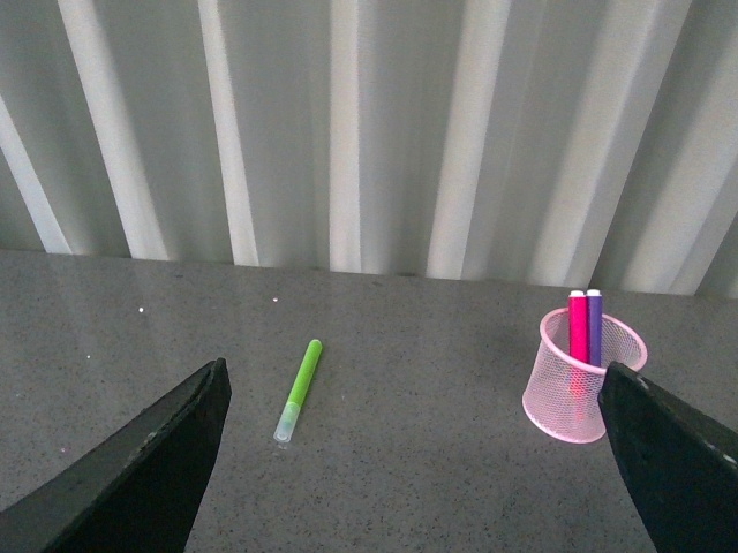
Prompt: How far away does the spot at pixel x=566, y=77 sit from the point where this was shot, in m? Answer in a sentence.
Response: From where the picture was taken, the spot at pixel x=566, y=77 is about 0.551 m away.

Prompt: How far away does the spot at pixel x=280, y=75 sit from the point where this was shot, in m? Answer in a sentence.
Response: From where the picture was taken, the spot at pixel x=280, y=75 is about 0.561 m away.

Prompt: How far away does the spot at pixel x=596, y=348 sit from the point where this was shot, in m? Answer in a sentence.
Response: From where the picture was taken, the spot at pixel x=596, y=348 is about 0.412 m away.

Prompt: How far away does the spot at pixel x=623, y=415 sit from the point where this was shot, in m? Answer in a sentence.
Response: From where the picture was taken, the spot at pixel x=623, y=415 is about 0.091 m away.

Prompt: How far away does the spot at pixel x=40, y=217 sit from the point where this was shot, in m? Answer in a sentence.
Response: From where the picture was taken, the spot at pixel x=40, y=217 is about 0.651 m away.

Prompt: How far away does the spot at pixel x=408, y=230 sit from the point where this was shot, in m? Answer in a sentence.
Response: From where the picture was taken, the spot at pixel x=408, y=230 is about 0.679 m away.

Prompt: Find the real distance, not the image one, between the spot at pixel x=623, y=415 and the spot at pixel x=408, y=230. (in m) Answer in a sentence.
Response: Measured point to point, the spot at pixel x=623, y=415 and the spot at pixel x=408, y=230 are 0.597 m apart.

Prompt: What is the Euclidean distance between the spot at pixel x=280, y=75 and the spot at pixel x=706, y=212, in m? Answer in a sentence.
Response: The actual distance between the spot at pixel x=280, y=75 and the spot at pixel x=706, y=212 is close to 0.569 m.

